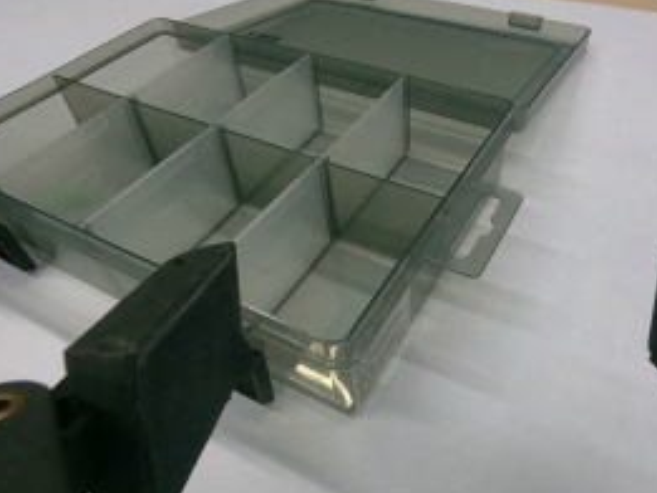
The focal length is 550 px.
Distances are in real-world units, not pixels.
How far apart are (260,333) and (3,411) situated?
8.8 centimetres

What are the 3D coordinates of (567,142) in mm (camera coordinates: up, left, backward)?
(51, -116, -251)

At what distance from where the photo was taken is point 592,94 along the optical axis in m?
0.277

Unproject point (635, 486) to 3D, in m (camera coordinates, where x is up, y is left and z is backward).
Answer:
(-0.067, -0.085, -0.143)

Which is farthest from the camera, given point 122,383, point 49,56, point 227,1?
point 227,1

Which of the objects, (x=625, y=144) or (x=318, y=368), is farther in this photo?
(x=625, y=144)

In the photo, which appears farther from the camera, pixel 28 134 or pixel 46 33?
pixel 46 33

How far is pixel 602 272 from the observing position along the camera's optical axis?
195 mm

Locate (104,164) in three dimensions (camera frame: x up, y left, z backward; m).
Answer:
(0.034, 0.091, -0.237)

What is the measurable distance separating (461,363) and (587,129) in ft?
0.493

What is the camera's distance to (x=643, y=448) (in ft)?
0.490

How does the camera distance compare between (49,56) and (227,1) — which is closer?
(49,56)

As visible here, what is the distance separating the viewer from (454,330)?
0.610 ft

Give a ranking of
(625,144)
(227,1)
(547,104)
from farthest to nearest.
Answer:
(227,1) → (547,104) → (625,144)

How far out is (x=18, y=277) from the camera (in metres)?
0.228

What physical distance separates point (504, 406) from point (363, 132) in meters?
0.113

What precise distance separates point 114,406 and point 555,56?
0.303m

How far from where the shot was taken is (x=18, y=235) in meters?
0.212

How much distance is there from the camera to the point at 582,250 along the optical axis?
0.668ft

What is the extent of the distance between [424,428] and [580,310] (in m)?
0.071

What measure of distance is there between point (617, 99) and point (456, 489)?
22.3 centimetres

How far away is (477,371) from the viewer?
0.174 metres

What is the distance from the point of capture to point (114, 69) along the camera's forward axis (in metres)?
0.281
